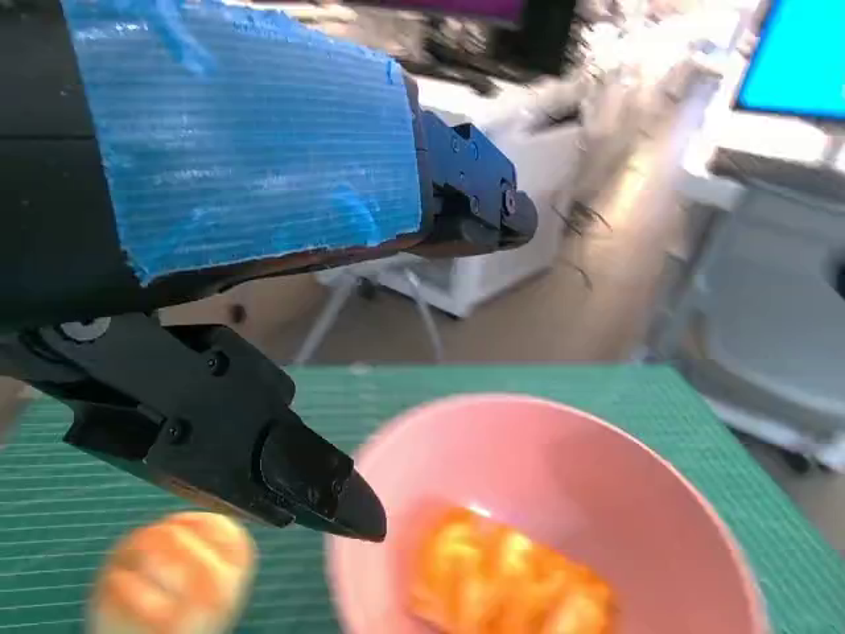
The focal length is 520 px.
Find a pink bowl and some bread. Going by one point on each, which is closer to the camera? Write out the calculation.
Pink bowl: pixel (535, 462), depth: about 32.5 cm
Bread: pixel (177, 577), depth: about 25.1 cm
Depths: 25.1 < 32.5
Closer to the camera: bread
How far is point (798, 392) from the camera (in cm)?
94.8
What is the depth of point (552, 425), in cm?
32.1
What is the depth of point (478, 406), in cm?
31.2
